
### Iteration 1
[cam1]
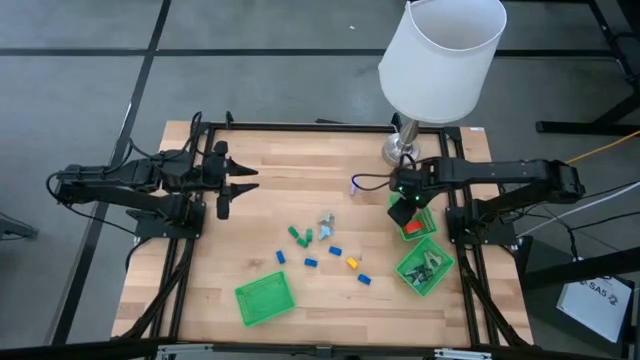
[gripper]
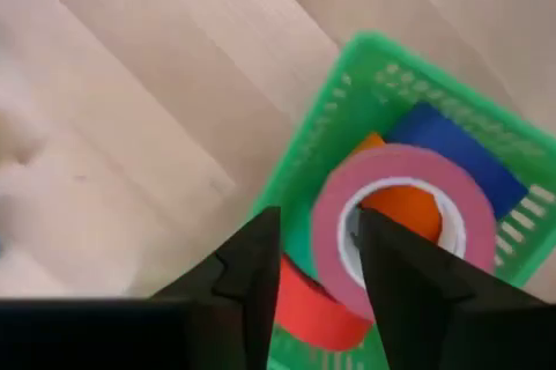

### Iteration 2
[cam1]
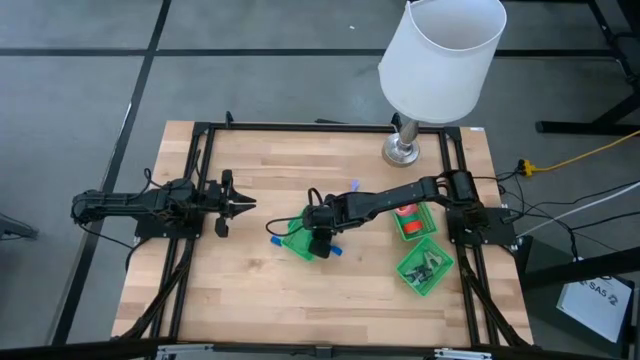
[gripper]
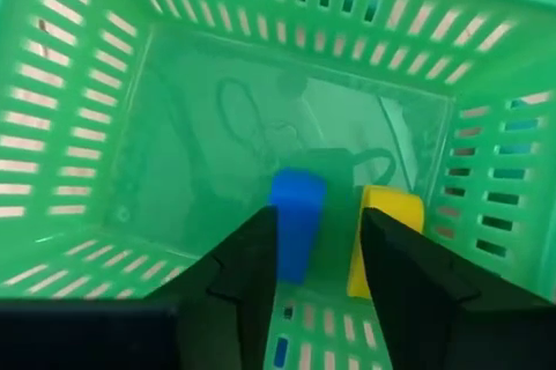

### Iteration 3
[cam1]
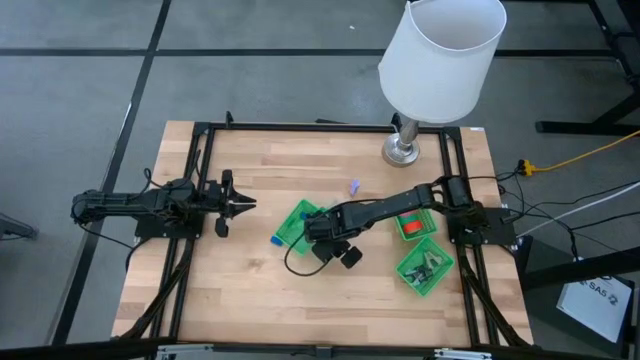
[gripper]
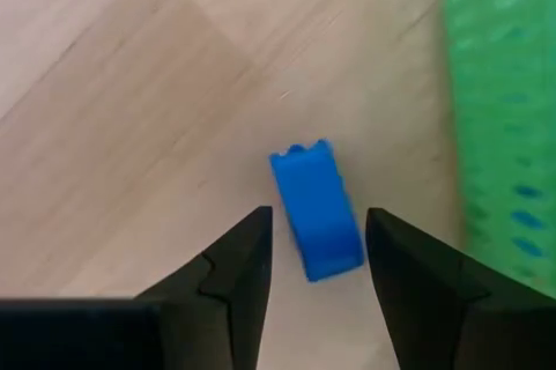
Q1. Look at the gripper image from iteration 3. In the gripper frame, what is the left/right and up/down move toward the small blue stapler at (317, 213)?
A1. Left: 0.3 cm; up: 0.7 cm

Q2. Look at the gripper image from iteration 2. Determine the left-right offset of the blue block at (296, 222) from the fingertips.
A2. Left: 0.8 cm

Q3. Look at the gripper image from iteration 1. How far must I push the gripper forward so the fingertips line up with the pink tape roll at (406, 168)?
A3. 2.2 cm

